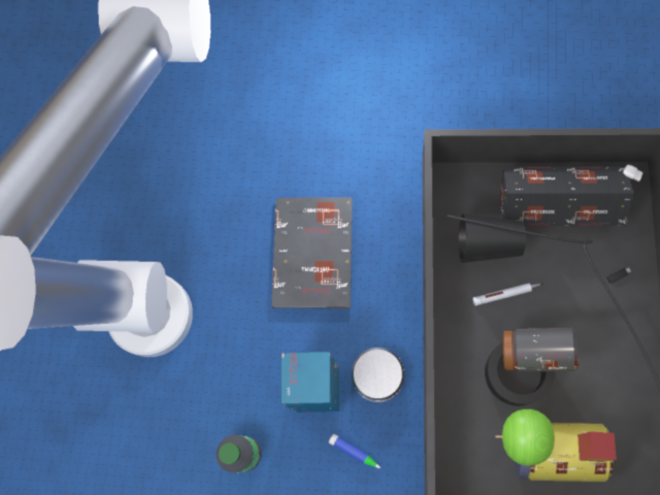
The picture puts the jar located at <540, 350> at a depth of 1.16 m.
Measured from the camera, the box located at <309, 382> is 1.10 m away.
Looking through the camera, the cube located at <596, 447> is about 1.11 m away.
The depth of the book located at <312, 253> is 1.33 m.
